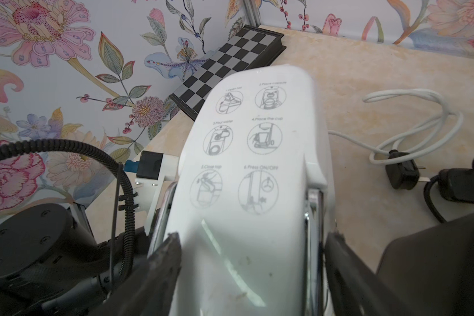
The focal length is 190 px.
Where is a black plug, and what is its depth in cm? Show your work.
Location: (466, 185)
Edge pixels: (466, 202), (468, 169)
Apparent size = √((468 − 466)² + (202 − 169)²) = 33 px
Physical size ≈ 3.9 cm
Distance = focal length × physical size / apparent size = 190 × 3.9 / 33 = 22.5 cm
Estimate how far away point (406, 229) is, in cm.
26.2
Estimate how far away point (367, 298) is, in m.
0.06
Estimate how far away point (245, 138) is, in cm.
11.7
